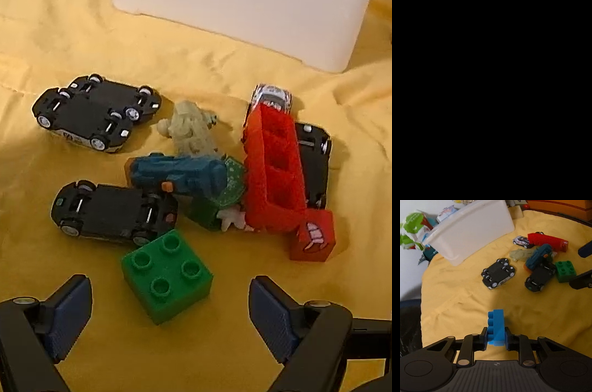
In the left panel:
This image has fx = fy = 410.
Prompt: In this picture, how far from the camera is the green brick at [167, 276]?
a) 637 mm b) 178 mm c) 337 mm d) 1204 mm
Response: b

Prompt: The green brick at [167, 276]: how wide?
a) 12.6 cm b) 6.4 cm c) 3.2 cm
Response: c

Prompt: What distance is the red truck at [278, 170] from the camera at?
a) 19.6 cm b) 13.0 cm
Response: a

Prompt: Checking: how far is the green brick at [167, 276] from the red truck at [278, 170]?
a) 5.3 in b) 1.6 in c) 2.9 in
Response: c

